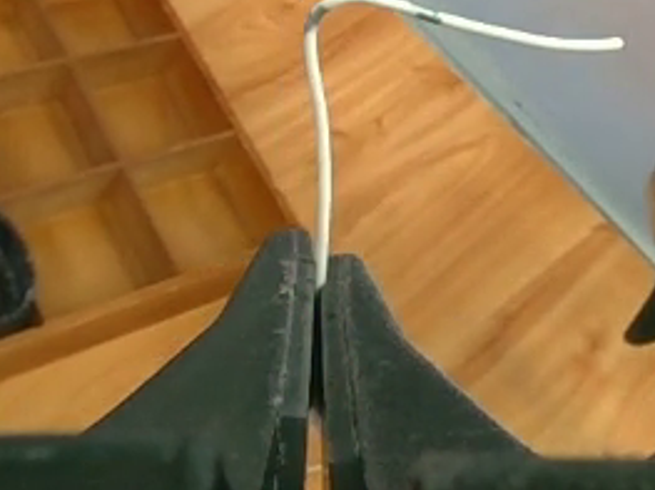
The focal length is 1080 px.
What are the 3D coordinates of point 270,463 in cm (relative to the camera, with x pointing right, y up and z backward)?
(-0.4, -1.5, -7.4)

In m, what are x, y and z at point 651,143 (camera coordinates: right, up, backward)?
(0.267, 0.085, -0.883)

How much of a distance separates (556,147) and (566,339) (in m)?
0.23

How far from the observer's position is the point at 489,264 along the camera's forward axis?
788mm

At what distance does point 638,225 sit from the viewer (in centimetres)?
90.5

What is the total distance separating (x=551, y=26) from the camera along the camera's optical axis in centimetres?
89.3

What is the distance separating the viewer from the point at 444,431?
0.08 metres

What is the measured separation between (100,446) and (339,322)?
0.253ft

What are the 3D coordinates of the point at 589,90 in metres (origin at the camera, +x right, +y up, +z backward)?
(0.220, 0.131, -0.900)

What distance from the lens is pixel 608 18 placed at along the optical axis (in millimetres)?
851

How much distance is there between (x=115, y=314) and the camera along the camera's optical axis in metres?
0.62

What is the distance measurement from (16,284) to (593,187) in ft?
1.69

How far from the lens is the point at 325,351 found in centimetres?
10.5

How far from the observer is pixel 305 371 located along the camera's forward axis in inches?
4.00

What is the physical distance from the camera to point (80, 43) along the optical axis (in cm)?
74.8

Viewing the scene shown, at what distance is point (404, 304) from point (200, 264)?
14.5 cm
